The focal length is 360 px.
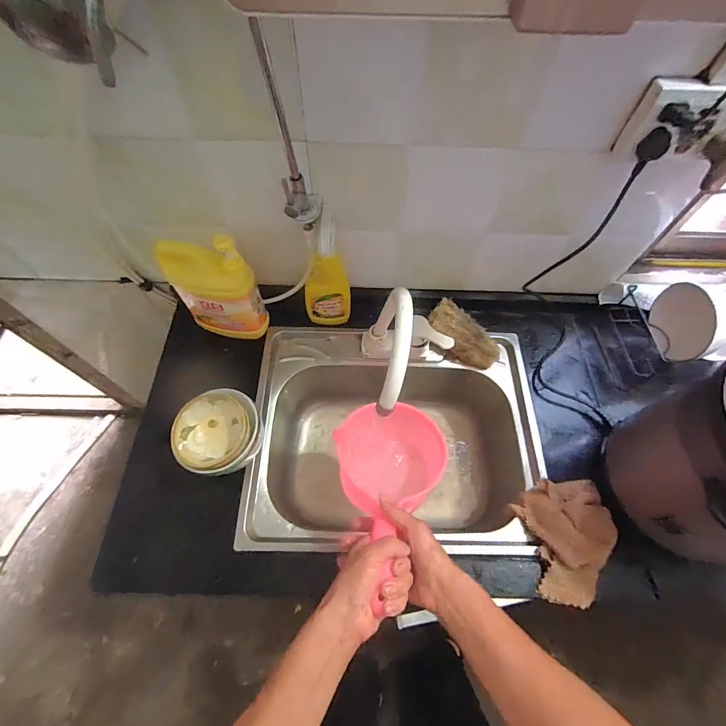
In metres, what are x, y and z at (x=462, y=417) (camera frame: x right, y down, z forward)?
(0.231, 0.127, 0.832)

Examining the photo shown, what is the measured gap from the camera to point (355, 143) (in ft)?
1.65

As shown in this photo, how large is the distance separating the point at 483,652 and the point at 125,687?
1.15 meters

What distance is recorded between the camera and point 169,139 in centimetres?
49.9

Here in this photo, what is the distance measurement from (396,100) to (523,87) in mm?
151

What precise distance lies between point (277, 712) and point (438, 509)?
503 mm

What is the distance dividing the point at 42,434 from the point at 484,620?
1.61 metres

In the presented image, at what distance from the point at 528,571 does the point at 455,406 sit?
0.36 m

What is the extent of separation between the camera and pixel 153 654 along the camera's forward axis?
1008 mm

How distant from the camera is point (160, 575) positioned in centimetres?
70.7

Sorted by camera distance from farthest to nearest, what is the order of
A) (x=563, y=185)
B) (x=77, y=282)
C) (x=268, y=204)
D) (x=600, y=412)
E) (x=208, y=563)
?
1. (x=77, y=282)
2. (x=208, y=563)
3. (x=600, y=412)
4. (x=268, y=204)
5. (x=563, y=185)

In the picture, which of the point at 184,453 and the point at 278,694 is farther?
the point at 184,453

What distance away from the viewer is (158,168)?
52.9cm

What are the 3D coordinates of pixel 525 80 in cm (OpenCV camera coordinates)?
(18.7, -32.4, 41.0)

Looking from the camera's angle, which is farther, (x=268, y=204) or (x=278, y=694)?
(x=268, y=204)

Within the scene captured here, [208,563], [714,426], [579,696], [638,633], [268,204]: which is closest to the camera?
[579,696]

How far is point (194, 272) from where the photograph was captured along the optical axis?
578 mm

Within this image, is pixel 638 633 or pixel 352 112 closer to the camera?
pixel 352 112

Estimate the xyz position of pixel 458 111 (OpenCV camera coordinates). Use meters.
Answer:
(0.120, -0.315, 0.448)

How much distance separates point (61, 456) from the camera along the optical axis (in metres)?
1.28

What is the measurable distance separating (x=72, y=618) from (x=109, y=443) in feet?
1.76

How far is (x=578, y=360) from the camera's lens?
740mm

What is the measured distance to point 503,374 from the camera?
2.355 feet
